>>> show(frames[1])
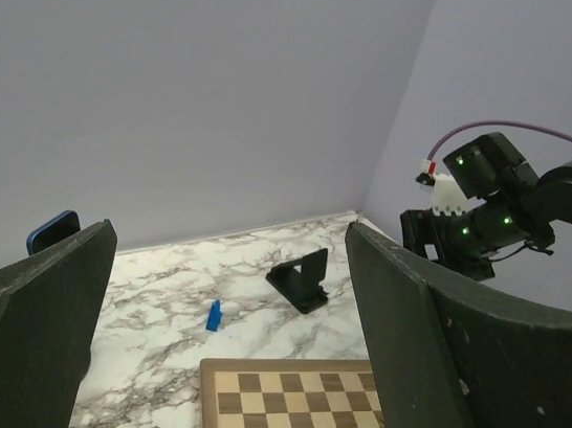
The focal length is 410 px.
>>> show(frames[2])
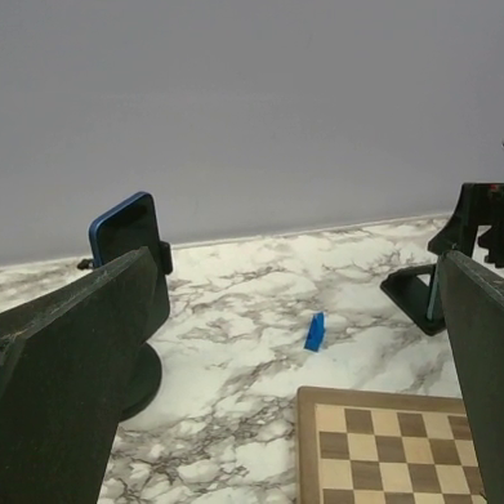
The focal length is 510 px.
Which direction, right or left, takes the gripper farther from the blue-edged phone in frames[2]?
right
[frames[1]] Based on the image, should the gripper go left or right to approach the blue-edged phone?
left
